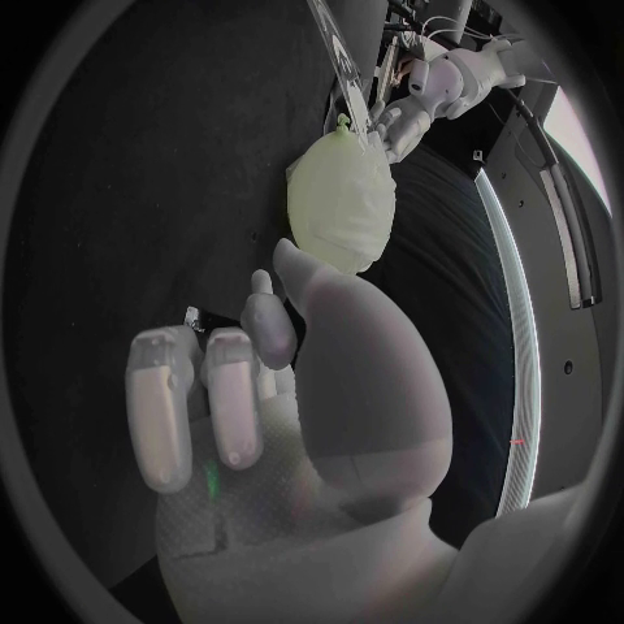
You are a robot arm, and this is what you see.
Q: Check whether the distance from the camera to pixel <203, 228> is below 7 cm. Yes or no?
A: no
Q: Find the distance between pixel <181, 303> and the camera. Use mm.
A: 133
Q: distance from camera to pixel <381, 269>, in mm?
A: 846
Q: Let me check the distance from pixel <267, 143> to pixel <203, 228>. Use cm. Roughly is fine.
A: 10
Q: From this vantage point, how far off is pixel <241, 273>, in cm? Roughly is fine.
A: 21
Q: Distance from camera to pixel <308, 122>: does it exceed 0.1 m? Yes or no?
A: yes
